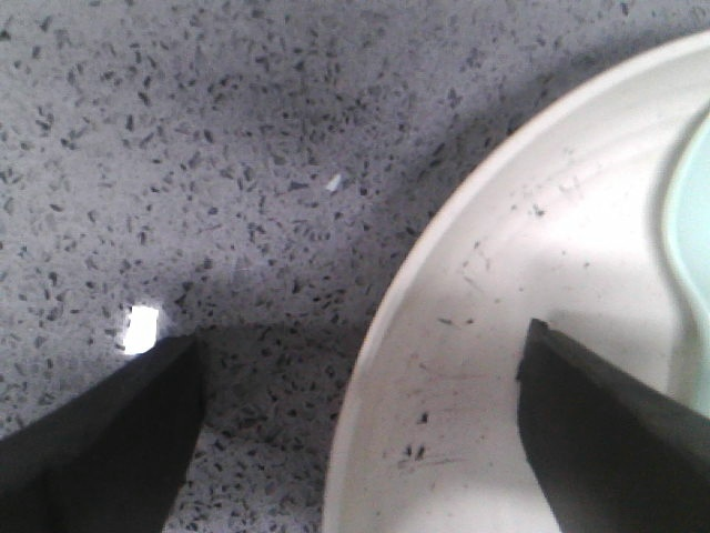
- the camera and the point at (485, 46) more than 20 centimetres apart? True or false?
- False.
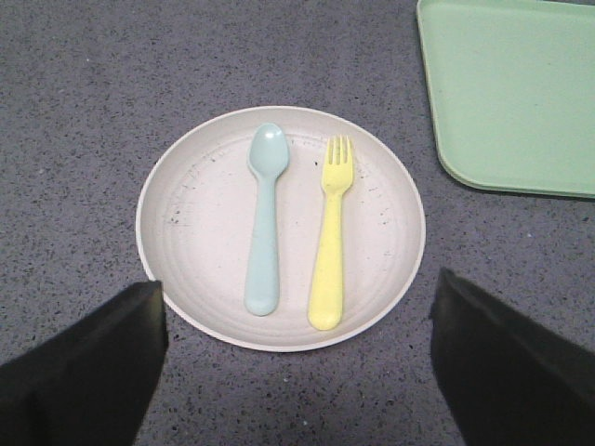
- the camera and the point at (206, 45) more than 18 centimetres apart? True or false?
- True.
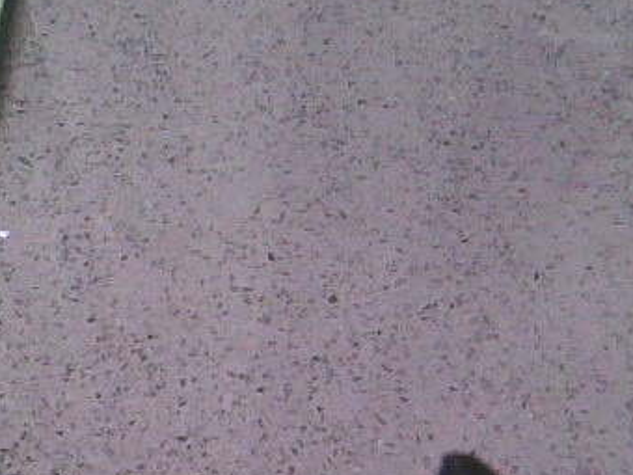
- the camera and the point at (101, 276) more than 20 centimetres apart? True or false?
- True.
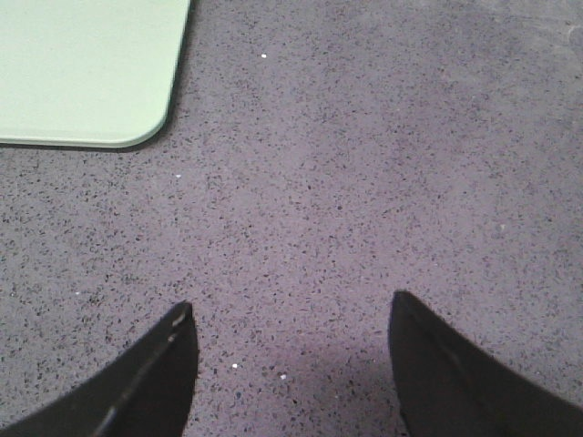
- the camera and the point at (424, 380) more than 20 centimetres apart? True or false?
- False.
